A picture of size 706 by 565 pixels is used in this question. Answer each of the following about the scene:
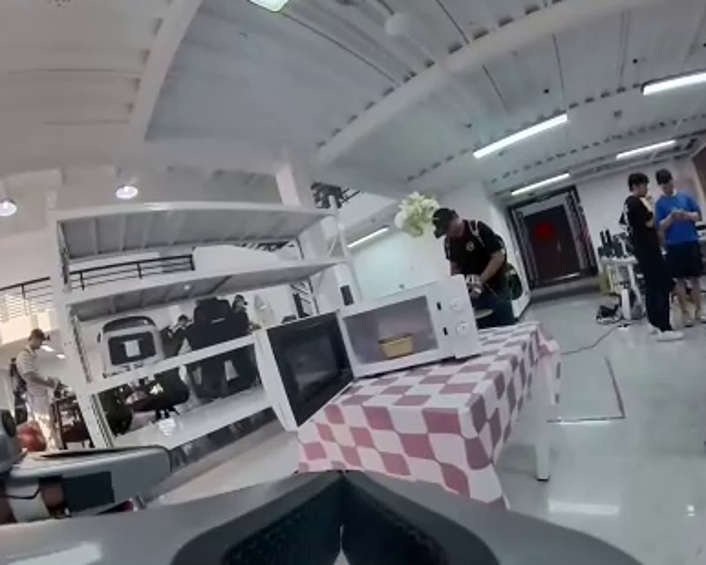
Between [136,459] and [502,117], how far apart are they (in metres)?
4.256

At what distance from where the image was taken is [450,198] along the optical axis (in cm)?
506.0

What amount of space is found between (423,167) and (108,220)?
13.390 feet

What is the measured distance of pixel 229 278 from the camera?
170.1cm

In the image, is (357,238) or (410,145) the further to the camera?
(357,238)

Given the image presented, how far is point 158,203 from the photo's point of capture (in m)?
1.381

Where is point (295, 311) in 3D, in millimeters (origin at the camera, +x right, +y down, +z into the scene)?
(-965, 473, 4547)

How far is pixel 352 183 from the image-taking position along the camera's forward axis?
362.8cm

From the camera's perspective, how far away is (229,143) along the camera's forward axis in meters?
2.410

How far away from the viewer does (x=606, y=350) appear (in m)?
2.126

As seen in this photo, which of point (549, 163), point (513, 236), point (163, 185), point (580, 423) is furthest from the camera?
point (513, 236)

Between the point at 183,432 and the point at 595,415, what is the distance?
241.1 centimetres

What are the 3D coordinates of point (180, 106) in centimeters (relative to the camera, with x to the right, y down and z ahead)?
(-132.0, -143.7, 186.2)

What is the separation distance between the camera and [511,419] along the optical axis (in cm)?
60.3

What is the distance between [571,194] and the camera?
4.726 m

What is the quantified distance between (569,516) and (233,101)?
3325mm

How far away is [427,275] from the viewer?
4.933 m

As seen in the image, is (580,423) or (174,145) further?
(174,145)

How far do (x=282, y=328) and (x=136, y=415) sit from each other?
106.34 inches

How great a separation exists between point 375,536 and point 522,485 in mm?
1460

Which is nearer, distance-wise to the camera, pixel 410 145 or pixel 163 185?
pixel 163 185

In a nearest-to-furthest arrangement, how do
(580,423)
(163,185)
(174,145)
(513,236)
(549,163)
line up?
(580,423), (174,145), (163,185), (549,163), (513,236)

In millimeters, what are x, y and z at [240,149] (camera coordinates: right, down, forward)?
(-1044, -1296, 2488)
